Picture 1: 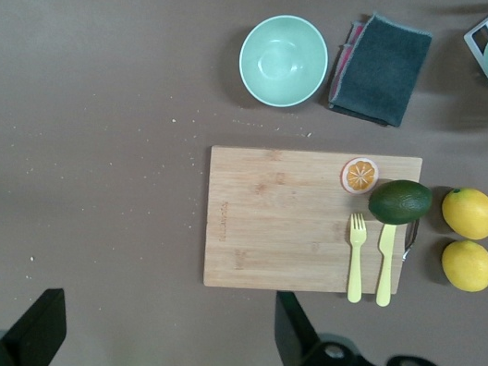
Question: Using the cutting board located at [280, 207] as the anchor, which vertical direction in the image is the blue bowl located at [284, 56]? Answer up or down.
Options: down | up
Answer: up

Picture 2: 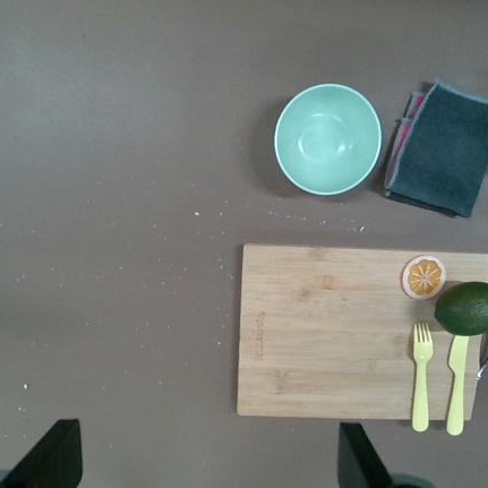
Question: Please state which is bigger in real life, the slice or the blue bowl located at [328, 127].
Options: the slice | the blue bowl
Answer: the blue bowl

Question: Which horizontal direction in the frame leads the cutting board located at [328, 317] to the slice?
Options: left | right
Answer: right

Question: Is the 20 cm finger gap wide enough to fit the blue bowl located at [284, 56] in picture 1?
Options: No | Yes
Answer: Yes

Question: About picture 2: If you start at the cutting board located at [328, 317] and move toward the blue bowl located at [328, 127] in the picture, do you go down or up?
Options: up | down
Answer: up

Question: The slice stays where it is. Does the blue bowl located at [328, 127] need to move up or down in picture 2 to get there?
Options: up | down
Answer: down

